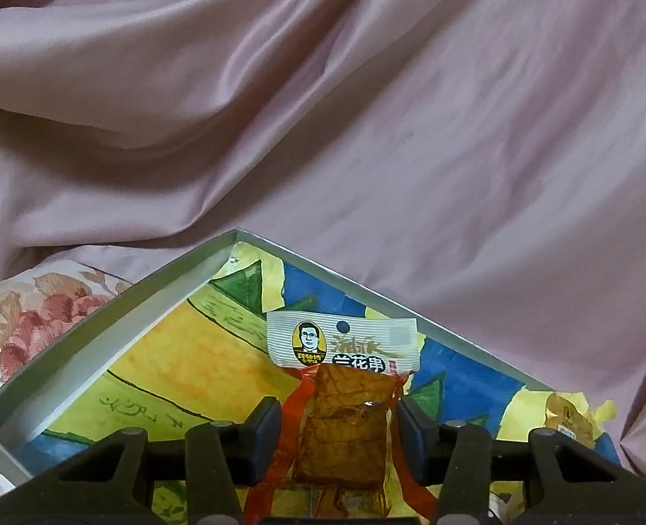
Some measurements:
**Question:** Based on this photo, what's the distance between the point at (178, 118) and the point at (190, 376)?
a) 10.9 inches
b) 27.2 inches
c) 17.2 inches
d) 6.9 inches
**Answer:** d

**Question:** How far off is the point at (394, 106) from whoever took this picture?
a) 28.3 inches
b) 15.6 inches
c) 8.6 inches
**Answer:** b

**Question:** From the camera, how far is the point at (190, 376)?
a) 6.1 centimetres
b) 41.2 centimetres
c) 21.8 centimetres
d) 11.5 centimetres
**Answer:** c

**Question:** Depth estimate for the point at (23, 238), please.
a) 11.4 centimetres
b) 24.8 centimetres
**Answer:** b

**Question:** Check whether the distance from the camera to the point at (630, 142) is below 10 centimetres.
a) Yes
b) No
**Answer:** b

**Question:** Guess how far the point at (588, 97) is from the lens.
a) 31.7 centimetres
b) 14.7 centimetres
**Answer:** a

